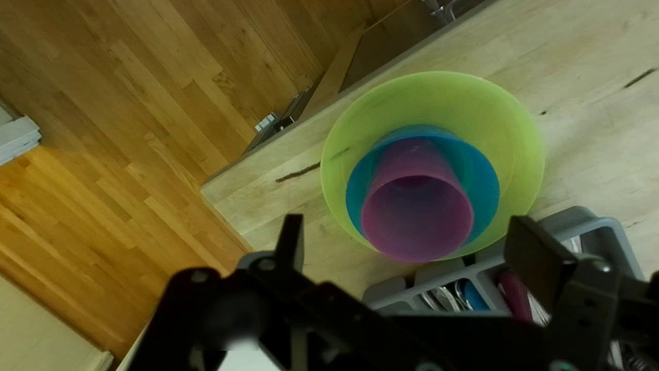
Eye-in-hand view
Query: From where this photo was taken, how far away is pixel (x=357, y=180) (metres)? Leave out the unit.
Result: 0.30
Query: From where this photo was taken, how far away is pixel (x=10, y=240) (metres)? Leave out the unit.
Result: 1.86
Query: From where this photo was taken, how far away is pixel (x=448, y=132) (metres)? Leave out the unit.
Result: 0.29
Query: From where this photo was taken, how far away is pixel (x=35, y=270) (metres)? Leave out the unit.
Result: 1.96
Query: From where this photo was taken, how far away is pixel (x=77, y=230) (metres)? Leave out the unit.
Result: 1.76
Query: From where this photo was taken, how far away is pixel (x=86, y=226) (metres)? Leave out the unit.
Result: 1.74
